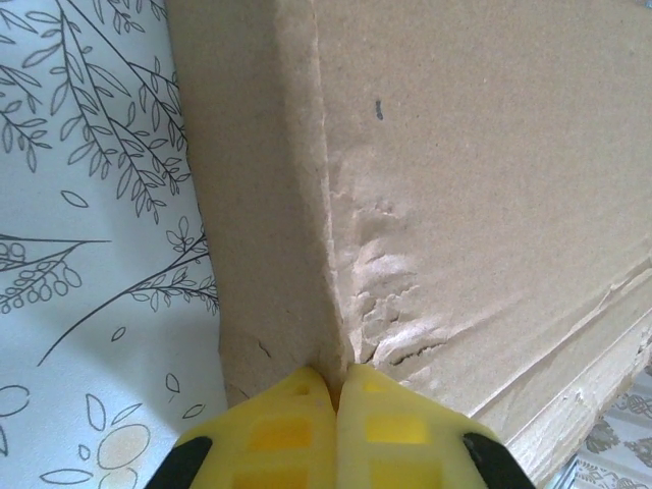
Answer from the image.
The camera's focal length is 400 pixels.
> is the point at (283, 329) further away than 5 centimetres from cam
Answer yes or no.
Yes
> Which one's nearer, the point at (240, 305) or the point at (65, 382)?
The point at (65, 382)
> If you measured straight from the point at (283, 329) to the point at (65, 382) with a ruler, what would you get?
5.1 centimetres
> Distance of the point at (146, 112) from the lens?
9.7 centimetres
